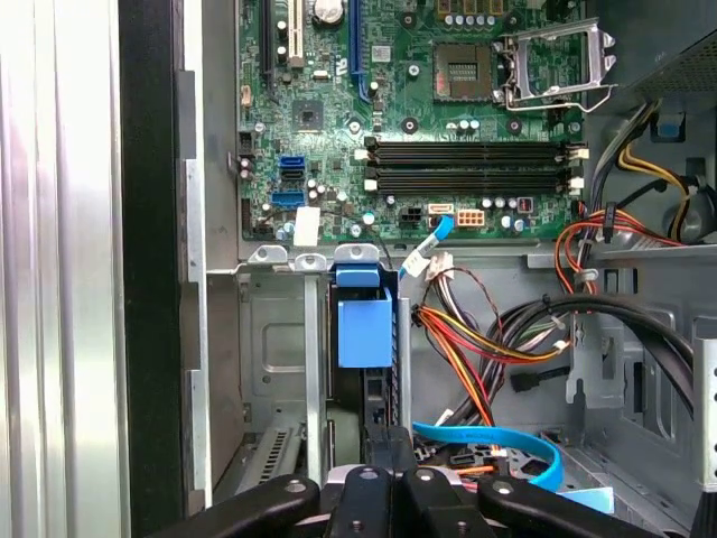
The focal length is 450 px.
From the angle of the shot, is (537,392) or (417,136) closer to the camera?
(417,136)

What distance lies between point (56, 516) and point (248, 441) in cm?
16.1

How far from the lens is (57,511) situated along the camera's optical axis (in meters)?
0.33

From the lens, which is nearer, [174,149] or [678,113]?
[174,149]

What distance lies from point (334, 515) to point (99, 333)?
30.1 cm

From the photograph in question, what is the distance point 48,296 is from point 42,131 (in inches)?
4.81

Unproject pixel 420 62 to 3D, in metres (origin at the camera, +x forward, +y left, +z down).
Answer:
(0.314, -0.046, -0.153)

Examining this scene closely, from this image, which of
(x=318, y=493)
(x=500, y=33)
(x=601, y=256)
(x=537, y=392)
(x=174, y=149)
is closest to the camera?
(x=318, y=493)

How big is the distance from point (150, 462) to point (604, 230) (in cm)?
27.9

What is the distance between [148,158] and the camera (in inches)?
6.09

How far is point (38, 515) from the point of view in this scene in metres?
0.33

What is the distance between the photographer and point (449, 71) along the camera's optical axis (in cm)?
31.3

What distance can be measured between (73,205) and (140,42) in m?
0.22

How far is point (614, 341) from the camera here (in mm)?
278

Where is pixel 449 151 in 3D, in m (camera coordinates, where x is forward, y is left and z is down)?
(0.310, -0.065, -0.088)

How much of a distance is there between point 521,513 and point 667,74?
282 mm

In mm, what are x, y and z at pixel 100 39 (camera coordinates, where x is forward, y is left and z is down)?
(324, 189, -176)

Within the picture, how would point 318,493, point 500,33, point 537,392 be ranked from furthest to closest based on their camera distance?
point 537,392 → point 500,33 → point 318,493

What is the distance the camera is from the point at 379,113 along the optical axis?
313 millimetres

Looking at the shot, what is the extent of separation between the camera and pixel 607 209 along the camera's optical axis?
11.26 inches

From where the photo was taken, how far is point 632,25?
0.28 m

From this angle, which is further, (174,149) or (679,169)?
(679,169)

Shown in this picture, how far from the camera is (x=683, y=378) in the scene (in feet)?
0.69
